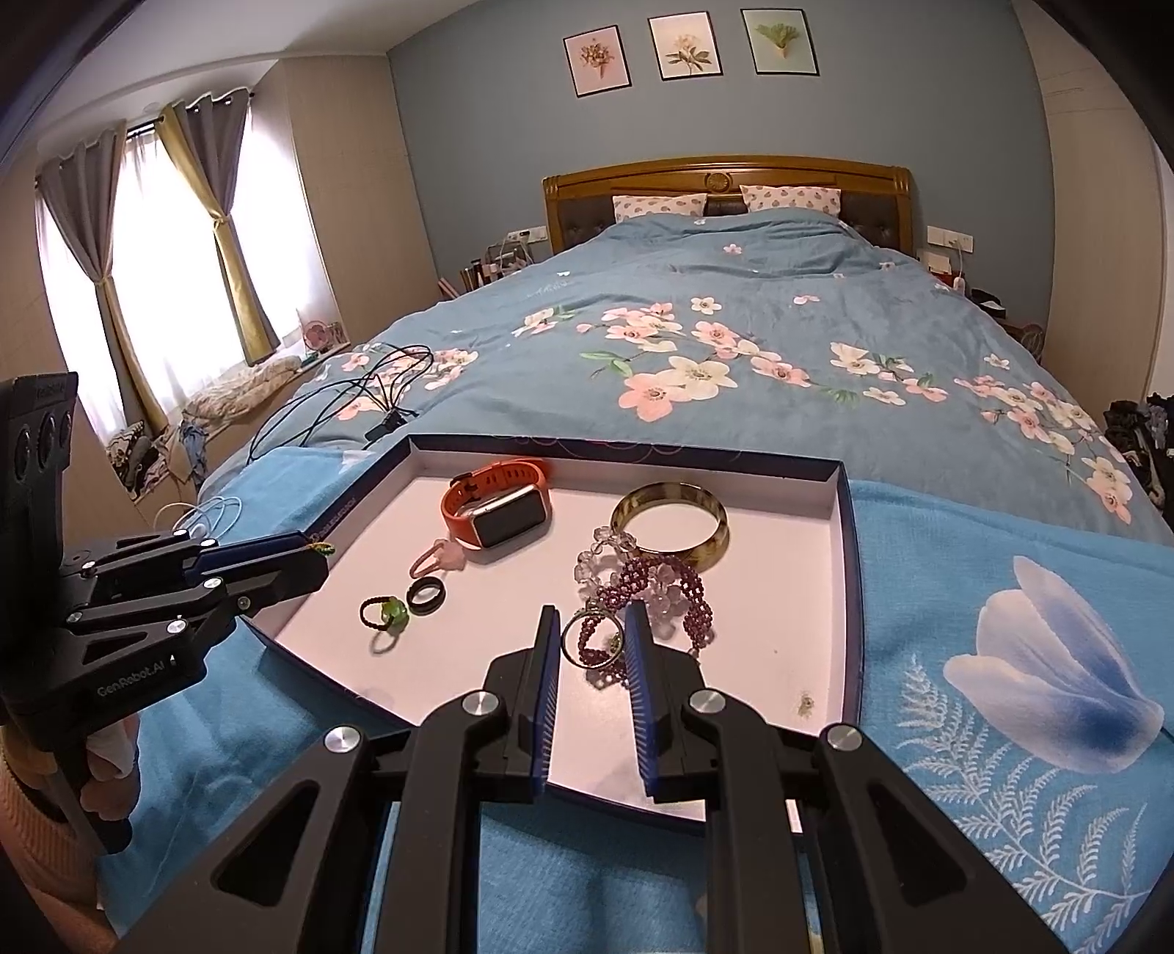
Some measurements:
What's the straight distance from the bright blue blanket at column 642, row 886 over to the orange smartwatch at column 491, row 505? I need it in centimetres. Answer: That's roughly 19.6 centimetres.
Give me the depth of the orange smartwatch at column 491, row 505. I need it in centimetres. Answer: Somewhere near 24.2 centimetres.
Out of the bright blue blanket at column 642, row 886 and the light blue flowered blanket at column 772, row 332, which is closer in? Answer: The bright blue blanket is closer.
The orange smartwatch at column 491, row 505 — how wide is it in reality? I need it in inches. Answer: Probably around 2.4 inches.
